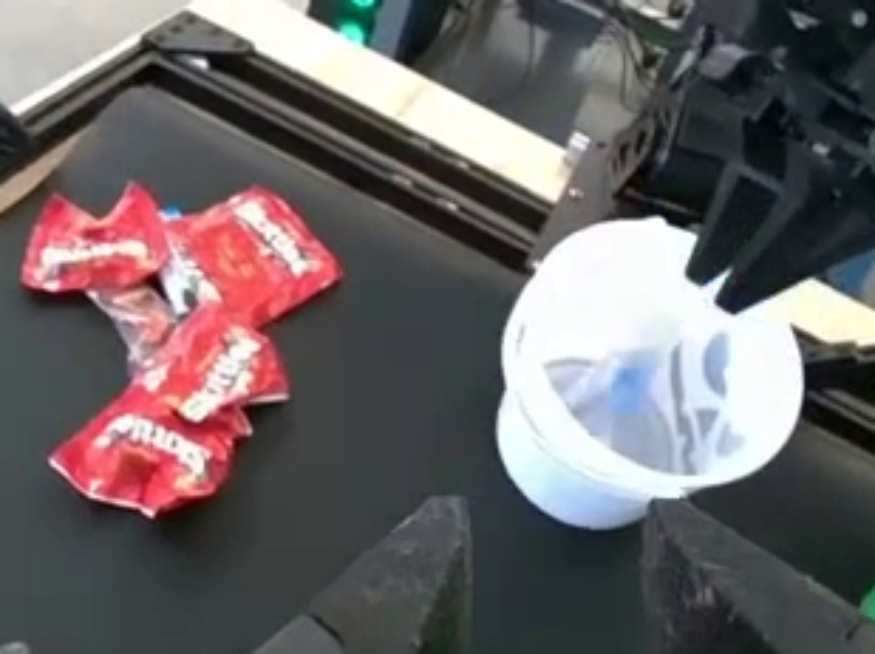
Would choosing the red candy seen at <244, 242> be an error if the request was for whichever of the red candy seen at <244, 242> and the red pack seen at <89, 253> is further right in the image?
no
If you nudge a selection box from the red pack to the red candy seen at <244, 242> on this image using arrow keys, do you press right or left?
right
